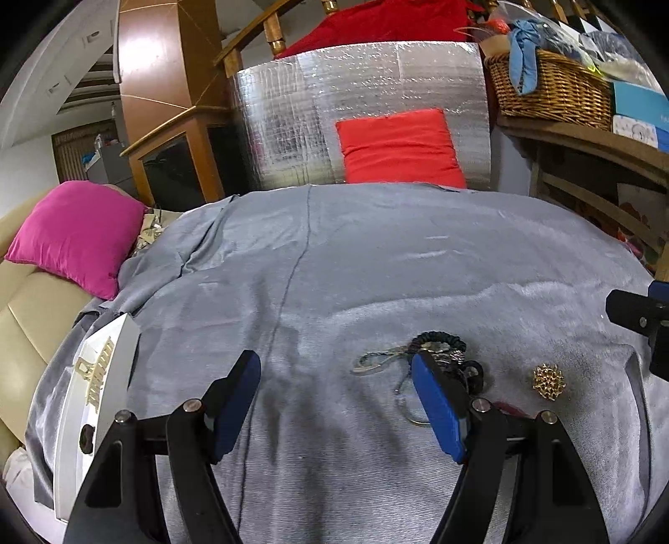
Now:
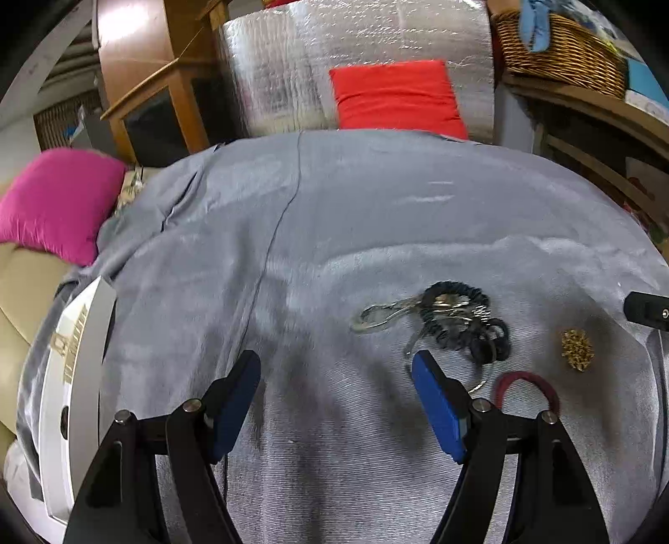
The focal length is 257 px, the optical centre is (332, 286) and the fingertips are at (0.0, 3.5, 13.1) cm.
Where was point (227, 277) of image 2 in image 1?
[246, 325]
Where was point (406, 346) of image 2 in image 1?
[395, 385]
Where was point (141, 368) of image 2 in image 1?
[166, 398]
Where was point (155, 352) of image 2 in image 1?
[180, 385]
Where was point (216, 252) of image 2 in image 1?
[235, 302]
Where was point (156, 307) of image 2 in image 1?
[180, 346]
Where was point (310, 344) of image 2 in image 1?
[318, 383]
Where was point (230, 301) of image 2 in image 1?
[249, 346]
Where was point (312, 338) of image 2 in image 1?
[319, 378]
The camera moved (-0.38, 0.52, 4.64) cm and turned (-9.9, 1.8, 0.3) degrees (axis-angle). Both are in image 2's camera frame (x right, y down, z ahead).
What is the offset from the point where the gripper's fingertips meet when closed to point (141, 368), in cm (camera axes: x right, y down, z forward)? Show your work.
Same point in image 1: (166, 398)
Lens distortion: too large to triangulate
Depth ≈ 19.7 cm
Right of the camera ≈ -19.4 cm
Down from the camera ≈ 8.2 cm
Offset = (right, down, depth) - fingertips = (-19.4, 8.2, 19.7) - (0.0, 3.5, 13.1) = (-19.4, 4.7, 6.6) cm
Would closing now pinch that exact spot? no
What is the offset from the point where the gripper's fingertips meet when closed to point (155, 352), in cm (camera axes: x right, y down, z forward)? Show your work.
Same point in image 1: (180, 385)
Lens distortion: too large to triangulate
Depth ≈ 20.9 cm
Right of the camera ≈ -18.0 cm
Down from the camera ≈ 6.6 cm
Offset = (right, down, depth) - fingertips = (-18.0, 6.6, 20.9) - (0.0, 3.5, 13.1) = (-18.0, 3.1, 7.8) cm
Would closing now pinch that exact spot? no
